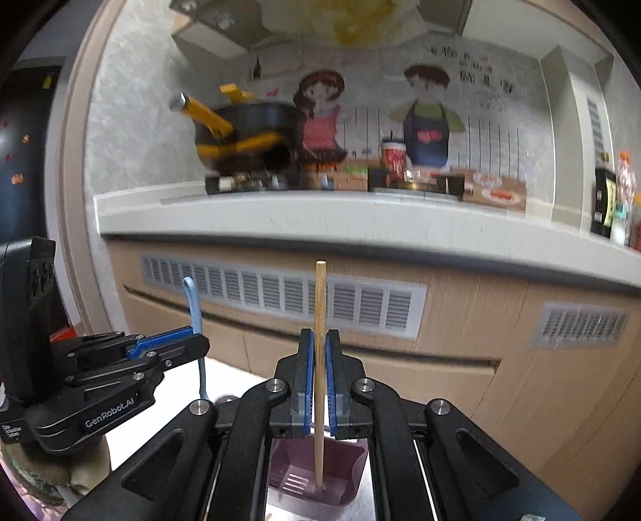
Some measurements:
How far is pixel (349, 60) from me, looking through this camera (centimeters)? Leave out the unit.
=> 64.4
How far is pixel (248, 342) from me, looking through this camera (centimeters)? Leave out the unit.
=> 42.3
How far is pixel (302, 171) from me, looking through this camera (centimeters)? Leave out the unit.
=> 84.6
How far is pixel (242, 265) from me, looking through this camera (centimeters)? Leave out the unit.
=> 36.9
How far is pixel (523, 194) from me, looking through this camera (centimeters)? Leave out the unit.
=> 60.6
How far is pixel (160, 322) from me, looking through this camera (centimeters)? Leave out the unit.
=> 50.8
